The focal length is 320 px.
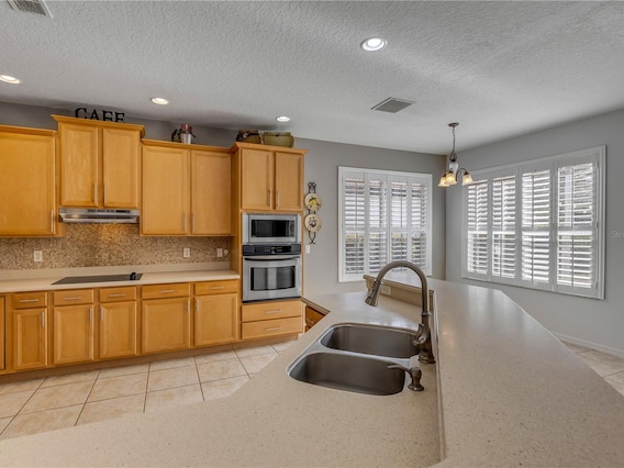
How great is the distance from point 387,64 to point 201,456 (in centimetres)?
266

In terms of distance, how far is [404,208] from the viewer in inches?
207

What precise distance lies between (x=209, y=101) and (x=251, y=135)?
747 millimetres

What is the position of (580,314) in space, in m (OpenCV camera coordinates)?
(3.14, 0.95, 3.87)

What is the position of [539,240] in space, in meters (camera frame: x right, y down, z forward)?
(2.91, 0.08, 4.22)

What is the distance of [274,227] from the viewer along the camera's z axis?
3.84 m

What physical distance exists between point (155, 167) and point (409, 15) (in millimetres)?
2838

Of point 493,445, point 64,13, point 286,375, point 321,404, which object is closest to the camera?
point 493,445

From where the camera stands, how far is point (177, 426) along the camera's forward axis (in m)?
0.83

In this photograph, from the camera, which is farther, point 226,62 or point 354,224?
point 354,224

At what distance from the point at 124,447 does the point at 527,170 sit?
5.06m

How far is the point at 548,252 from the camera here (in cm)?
414

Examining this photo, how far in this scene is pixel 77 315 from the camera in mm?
2944

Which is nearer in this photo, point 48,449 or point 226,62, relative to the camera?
point 48,449

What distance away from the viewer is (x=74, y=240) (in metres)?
3.38

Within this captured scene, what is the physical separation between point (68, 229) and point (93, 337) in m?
1.23

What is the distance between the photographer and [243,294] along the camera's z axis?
144 inches

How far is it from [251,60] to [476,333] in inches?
92.0

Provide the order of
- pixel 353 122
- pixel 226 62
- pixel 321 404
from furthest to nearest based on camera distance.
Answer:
pixel 353 122 → pixel 226 62 → pixel 321 404

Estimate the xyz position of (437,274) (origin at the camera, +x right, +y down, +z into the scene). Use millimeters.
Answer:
(2153, 691, 5586)

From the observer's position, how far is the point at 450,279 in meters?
5.50

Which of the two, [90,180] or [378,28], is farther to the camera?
[90,180]

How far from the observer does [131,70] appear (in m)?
2.52
